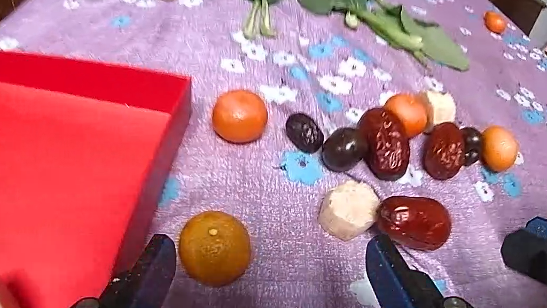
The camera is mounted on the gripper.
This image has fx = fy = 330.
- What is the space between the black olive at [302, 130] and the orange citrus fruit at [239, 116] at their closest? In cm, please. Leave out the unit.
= 1.5
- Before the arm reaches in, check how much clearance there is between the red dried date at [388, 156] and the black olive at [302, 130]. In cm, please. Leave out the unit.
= 2.6
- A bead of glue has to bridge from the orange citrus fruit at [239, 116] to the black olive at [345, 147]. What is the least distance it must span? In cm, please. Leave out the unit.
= 3.8
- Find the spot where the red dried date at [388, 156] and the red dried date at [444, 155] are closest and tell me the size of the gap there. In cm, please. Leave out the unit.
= 2.1
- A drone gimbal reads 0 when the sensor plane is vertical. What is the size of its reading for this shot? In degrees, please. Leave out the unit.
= 49
